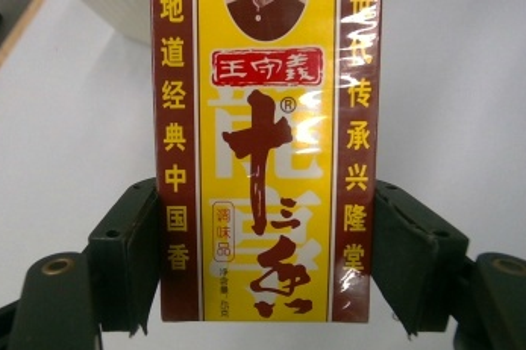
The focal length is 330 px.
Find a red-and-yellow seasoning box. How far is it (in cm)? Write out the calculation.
Position in the image: (266, 64)
Edges: (158, 161), (373, 161)
Size in the image = 373 - 158 = 215 px
Real size ≈ 5.1 cm
Distance from the camera = focal length × real size / size in the image = 330 × 5.1 / 215 = 7.8 cm
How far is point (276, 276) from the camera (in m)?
0.082
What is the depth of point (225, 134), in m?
0.078
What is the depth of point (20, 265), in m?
0.260
